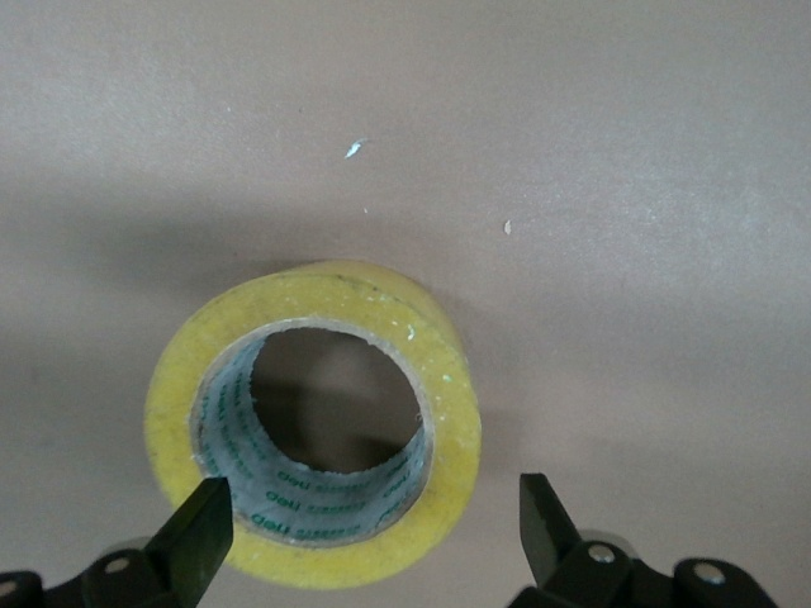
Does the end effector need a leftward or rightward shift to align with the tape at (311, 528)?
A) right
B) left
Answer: B
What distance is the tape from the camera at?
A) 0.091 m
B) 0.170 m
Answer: B
